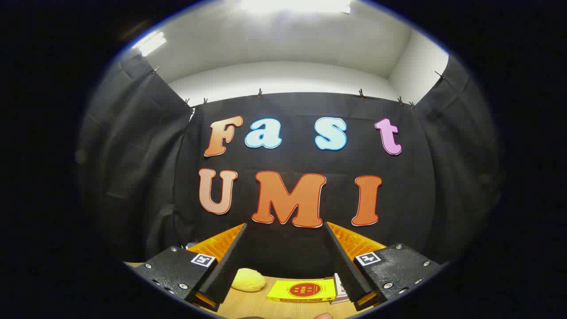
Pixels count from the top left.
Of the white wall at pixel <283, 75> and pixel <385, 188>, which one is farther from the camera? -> the white wall at pixel <283, 75>
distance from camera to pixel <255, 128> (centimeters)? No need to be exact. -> 92 centimeters
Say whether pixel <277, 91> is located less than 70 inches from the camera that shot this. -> yes
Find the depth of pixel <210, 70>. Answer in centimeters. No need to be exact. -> 174 centimeters
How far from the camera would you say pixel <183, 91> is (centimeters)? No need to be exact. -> 159 centimeters
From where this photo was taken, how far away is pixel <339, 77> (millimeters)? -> 1564 millimeters
